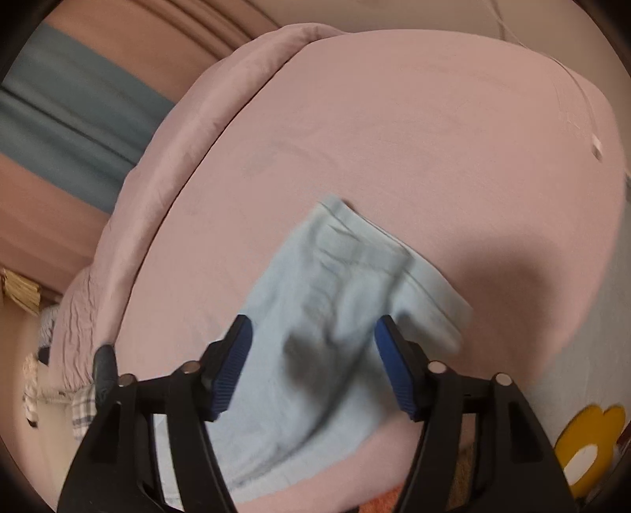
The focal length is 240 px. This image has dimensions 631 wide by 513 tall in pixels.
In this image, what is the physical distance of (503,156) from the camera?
14.6cm

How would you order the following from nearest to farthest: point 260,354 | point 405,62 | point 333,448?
1. point 333,448
2. point 260,354
3. point 405,62

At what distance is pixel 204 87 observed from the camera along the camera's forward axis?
1.992ft

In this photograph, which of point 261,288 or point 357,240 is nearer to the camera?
point 357,240

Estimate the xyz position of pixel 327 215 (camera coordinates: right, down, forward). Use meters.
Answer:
(0.014, -0.043, 0.218)

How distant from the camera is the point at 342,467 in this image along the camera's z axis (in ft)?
0.459

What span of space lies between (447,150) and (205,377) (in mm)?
237

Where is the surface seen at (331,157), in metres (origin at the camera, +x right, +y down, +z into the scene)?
(0.021, -0.119, 0.257)

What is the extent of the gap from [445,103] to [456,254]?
0.175 m

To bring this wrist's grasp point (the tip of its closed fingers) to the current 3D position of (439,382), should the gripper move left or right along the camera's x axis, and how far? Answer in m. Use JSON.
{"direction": "right", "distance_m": 0.042}

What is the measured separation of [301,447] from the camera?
16.2 cm

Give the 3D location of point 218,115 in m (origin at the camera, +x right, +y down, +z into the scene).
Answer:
(-0.218, -0.343, 0.463)

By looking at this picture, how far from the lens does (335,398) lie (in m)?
0.162

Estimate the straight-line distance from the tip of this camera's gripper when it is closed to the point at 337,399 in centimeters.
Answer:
7.3

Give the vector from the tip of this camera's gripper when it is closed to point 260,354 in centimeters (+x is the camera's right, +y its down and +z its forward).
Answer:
(-4.9, 4.7, 8.2)

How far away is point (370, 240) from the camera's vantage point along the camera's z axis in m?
0.187

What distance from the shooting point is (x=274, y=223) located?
0.273 metres

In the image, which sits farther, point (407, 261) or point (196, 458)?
point (407, 261)

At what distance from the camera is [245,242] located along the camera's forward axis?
29.5 centimetres

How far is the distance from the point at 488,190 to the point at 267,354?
232mm

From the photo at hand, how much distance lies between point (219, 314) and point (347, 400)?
0.189m

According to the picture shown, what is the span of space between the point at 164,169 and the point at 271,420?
0.573 m

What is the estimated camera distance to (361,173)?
8.85 inches

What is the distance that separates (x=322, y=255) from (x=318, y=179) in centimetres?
9.8

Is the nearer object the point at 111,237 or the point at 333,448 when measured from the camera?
the point at 333,448

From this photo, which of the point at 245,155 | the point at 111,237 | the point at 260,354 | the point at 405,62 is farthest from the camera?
the point at 111,237

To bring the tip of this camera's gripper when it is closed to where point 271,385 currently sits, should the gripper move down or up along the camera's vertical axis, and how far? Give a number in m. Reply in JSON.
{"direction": "down", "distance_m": 0.069}
